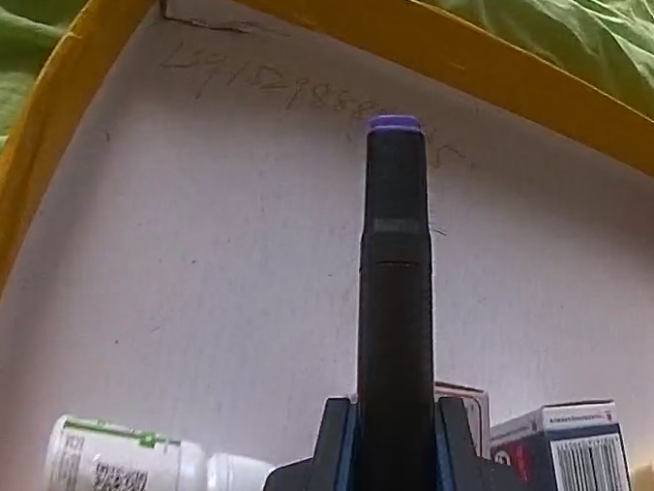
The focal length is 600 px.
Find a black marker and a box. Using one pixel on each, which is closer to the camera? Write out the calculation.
Black marker: pixel (397, 459), depth ≈ 10.0 cm
Box: pixel (563, 450), depth ≈ 17.0 cm
Comparison: 10.0 < 17.0
Closer to the camera: black marker
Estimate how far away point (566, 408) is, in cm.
17.8
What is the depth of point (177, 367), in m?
0.17
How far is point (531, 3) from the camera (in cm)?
26.0
